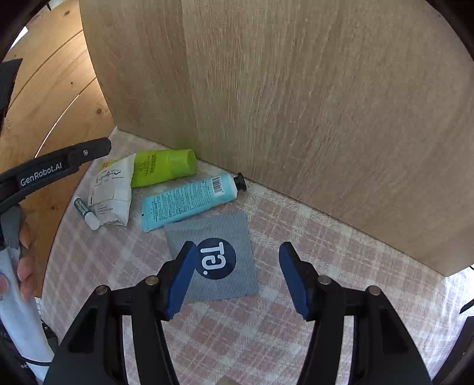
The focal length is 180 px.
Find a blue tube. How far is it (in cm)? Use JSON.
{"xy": [189, 201], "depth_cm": 14.6}
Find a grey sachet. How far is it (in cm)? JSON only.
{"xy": [213, 254], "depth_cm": 13.9}
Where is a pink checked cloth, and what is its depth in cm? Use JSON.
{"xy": [237, 340], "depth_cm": 11.2}
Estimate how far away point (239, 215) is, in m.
0.149
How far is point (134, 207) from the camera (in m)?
0.161
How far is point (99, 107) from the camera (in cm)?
17.4
